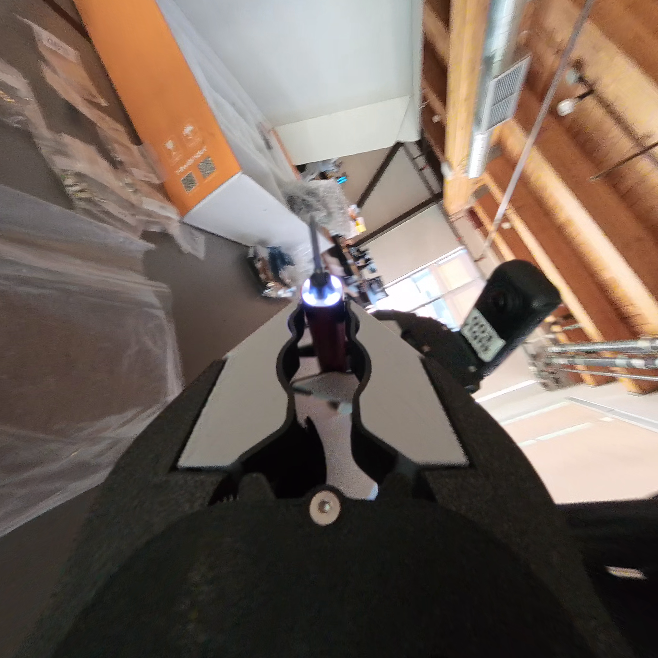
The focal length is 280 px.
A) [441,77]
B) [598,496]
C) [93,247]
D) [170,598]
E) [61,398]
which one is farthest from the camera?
[441,77]

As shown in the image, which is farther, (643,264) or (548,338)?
(548,338)

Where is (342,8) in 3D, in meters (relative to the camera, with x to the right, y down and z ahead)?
(0.018, -0.408, 0.351)

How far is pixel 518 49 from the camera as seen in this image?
8.031 ft

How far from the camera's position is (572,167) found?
9.524ft

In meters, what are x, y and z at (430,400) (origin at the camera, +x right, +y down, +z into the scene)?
(0.029, 0.020, 0.079)

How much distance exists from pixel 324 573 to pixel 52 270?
0.210 m

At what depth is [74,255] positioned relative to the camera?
175mm

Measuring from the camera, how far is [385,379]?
86 millimetres

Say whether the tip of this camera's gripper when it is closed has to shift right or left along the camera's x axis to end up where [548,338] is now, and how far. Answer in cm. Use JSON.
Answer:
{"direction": "right", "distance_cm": 378.5}

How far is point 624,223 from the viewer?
272.0cm

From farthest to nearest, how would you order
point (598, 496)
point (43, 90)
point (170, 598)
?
1. point (598, 496)
2. point (43, 90)
3. point (170, 598)

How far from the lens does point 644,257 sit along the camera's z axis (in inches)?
103.96

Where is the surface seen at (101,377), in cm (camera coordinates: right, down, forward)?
(-13.0, 2.7, 15.8)

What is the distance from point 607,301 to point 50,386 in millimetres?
5111

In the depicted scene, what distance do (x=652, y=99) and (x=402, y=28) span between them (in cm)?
270.5

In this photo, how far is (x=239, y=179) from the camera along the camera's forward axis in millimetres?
271

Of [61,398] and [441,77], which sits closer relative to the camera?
[61,398]

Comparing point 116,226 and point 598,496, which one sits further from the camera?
point 598,496

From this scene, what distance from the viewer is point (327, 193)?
0.532 metres

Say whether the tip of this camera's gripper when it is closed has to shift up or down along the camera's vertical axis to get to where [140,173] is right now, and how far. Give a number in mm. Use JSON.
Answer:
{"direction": "up", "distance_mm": 132}

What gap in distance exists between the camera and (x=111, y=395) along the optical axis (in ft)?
0.519

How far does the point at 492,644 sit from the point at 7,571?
16.2 cm

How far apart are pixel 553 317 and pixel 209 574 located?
5.845 m

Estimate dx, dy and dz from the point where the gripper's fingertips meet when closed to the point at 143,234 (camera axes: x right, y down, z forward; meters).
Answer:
(-0.157, -0.065, 0.081)

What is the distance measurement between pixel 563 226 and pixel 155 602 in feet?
17.002

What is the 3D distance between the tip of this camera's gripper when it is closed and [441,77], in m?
6.490
